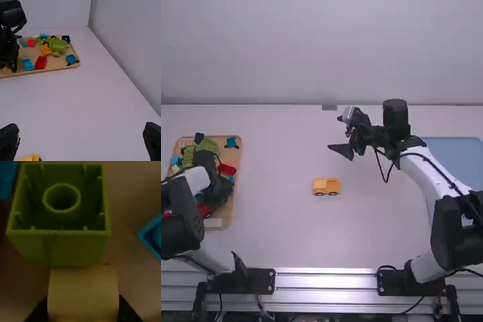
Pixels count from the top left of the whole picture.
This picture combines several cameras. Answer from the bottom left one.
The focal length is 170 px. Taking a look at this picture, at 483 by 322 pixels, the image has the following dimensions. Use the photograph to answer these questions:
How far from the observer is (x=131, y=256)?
88 mm

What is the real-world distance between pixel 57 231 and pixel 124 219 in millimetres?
43

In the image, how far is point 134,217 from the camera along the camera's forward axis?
83 millimetres

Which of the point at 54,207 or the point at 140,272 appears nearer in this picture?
the point at 54,207

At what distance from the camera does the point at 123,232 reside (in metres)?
0.085

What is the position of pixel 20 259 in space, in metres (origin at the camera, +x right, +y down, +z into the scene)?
(-0.030, 0.009, 0.088)

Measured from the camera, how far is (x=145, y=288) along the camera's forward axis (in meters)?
0.093

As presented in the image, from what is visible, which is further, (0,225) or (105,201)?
(0,225)

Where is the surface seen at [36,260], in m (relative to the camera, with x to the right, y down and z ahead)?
(-0.017, 0.007, 0.067)

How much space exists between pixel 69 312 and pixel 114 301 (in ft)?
0.063

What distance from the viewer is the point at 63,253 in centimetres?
6.1

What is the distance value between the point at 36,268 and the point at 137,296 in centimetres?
5.6

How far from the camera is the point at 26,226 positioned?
0.200ft

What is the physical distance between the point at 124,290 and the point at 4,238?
0.067 m

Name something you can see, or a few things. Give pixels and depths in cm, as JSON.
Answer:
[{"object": "open-sided green block", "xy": [58, 242], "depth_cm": 5.4}, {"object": "yellow block", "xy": [83, 290], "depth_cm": 7.3}]

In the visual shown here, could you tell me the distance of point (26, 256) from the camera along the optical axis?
0.064 m

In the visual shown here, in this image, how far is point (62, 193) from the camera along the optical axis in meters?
0.062
